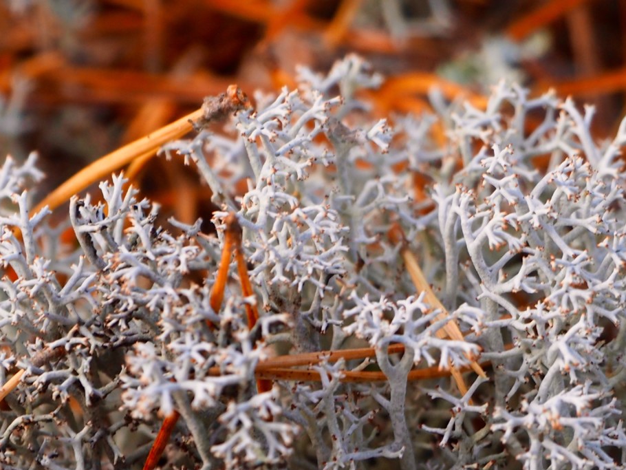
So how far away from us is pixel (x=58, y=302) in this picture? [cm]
9.1 centimetres
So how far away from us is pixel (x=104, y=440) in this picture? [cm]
9.3 centimetres
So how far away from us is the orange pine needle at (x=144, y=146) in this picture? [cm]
10.3 centimetres
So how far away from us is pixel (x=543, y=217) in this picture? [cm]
9.3 centimetres
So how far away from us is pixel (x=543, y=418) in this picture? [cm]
8.5 centimetres
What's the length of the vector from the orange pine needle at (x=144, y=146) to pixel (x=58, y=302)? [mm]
20 millimetres
